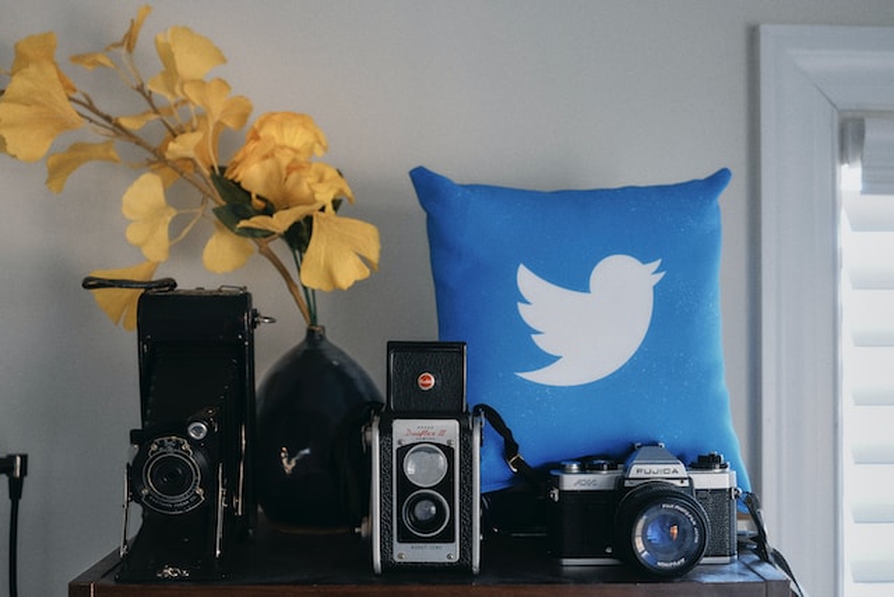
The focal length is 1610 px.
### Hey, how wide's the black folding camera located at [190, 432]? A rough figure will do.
85 millimeters

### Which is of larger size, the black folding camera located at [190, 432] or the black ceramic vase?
The black folding camera

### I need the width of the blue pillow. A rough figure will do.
304 millimeters

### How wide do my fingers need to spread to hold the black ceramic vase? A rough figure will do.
80 millimeters

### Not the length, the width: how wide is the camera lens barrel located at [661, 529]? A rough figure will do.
62 millimeters

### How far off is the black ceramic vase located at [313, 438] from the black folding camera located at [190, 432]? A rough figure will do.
127 millimeters

